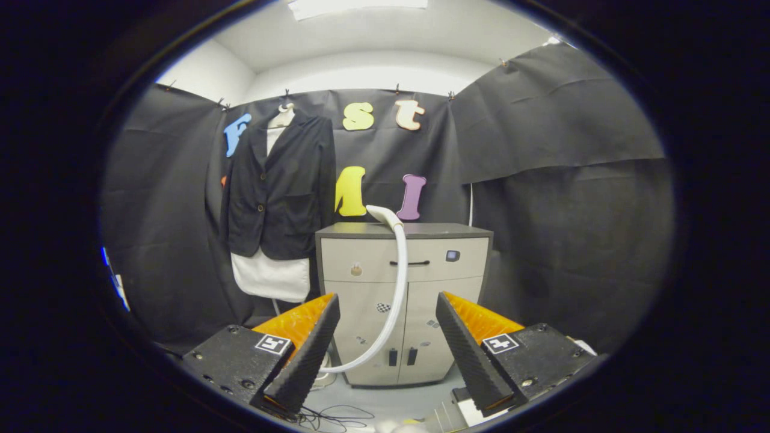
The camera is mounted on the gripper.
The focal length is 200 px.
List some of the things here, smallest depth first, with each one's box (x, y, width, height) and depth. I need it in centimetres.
beige cabinet: [316, 223, 175, 163]; 53.2 cm
white garment: [231, 127, 79, 175]; 53.8 cm
black blazer: [220, 109, 116, 151]; 56.1 cm
yellow foam letter: [335, 166, 32, 50]; 99.8 cm
yellow foam letter: [342, 102, 32, 29]; 101.6 cm
purple foam letter: [396, 174, 31, 46]; 112.7 cm

